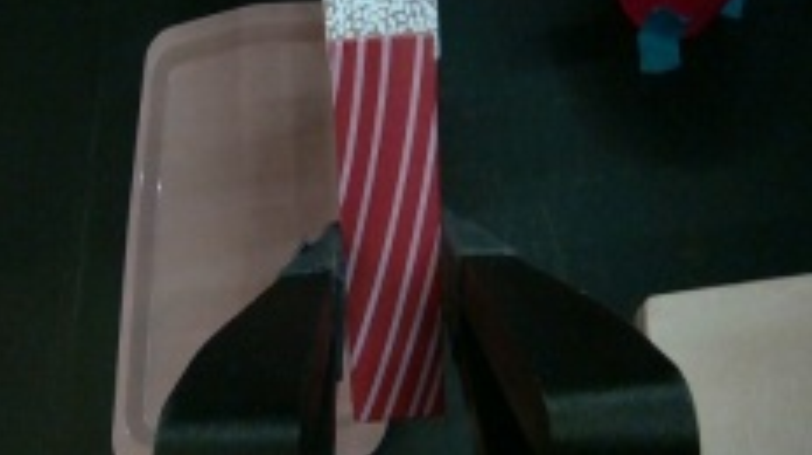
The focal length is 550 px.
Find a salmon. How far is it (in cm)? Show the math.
Location: (383, 120)
Endpoints: (338, 105), (436, 100)
Apparent size = sqrt((436 - 338)^2 + (105 - 100)^2) = 98 px
True size: about 2.1 cm
Depth = focal length * true size / apparent size = 550 * 2.1 / 98 = 11.8 cm
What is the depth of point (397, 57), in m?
0.118
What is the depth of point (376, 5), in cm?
11.6
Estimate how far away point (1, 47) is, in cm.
36.4
